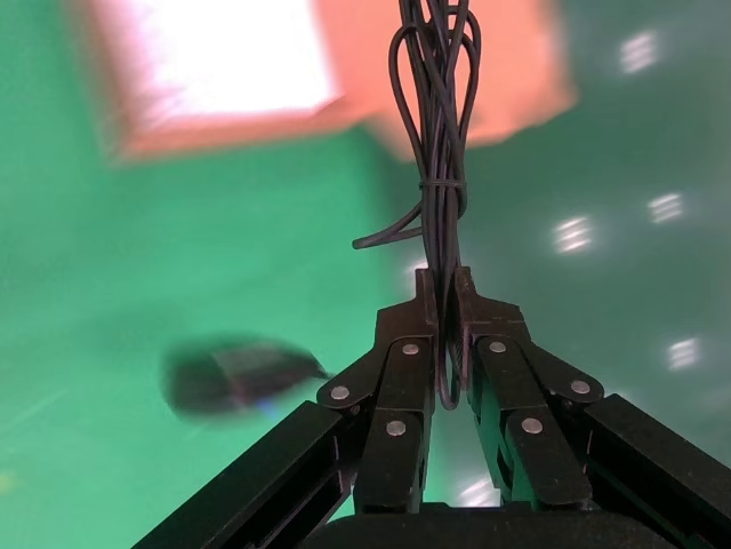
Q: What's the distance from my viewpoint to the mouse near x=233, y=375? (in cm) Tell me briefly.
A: Looks like 39.9 cm.
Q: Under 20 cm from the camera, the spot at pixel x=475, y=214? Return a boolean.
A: False
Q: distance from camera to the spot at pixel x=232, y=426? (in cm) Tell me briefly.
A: 39.5 cm or so.
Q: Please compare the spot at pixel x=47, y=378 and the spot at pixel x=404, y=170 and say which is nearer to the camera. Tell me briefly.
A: The closer one is the spot at pixel x=47, y=378.
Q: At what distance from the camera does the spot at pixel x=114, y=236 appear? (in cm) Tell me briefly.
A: That's 36.4 cm.
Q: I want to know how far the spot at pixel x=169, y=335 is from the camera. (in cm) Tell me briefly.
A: Depth: 37.8 cm.
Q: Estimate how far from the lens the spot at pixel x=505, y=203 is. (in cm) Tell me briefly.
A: It's roughly 54.4 cm from the lens.
